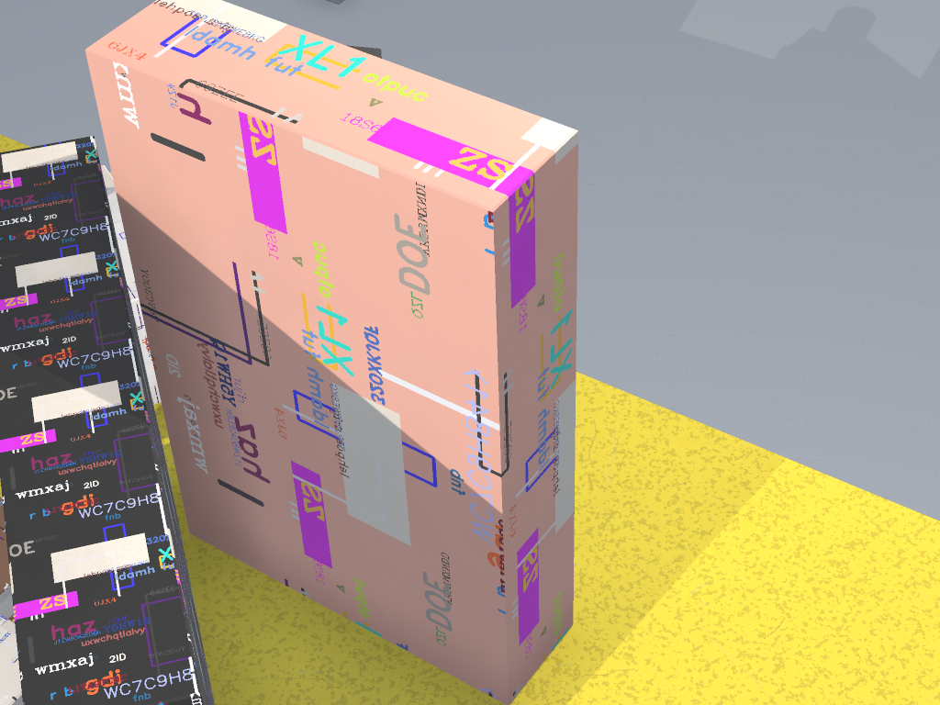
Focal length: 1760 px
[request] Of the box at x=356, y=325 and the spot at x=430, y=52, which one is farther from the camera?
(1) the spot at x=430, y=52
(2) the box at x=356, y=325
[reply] 1
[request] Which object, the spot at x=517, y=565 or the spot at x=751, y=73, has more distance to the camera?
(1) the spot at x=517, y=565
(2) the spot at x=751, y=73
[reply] 2
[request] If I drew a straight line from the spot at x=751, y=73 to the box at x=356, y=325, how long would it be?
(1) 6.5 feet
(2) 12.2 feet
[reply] 1
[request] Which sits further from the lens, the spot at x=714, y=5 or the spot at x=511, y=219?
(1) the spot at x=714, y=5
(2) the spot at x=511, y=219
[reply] 1
